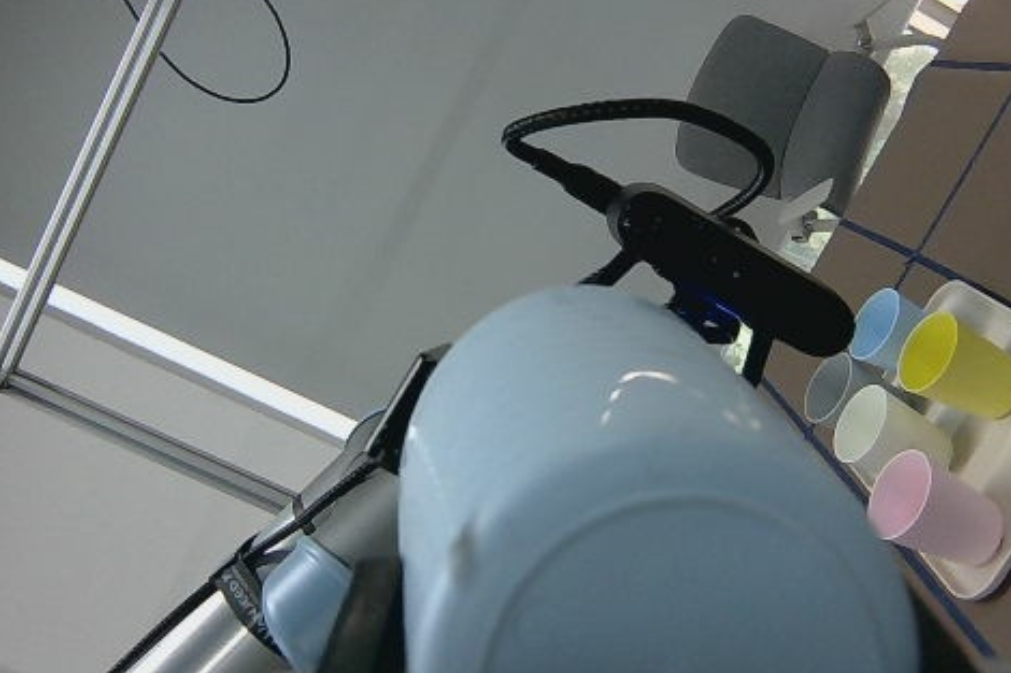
the cup at 923,510 grip opening = 63mm.
the cup at 923,510 z distance from camera = 772mm.
